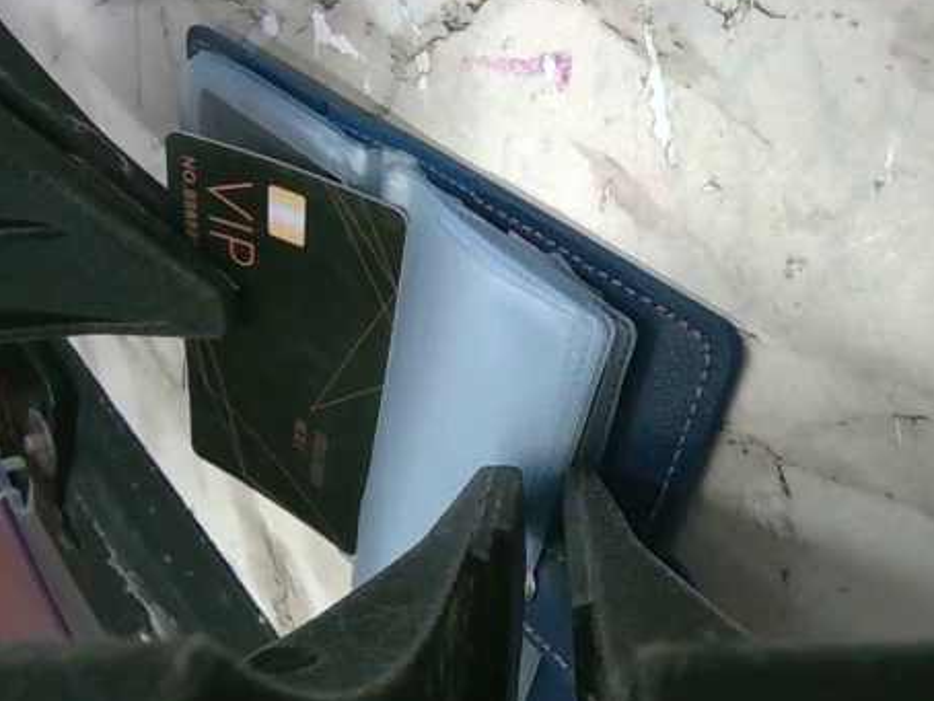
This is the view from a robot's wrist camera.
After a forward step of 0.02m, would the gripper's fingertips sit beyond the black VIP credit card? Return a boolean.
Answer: False
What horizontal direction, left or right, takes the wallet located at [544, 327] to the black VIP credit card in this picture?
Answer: Left.
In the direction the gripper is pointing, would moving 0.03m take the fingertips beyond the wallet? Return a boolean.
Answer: True
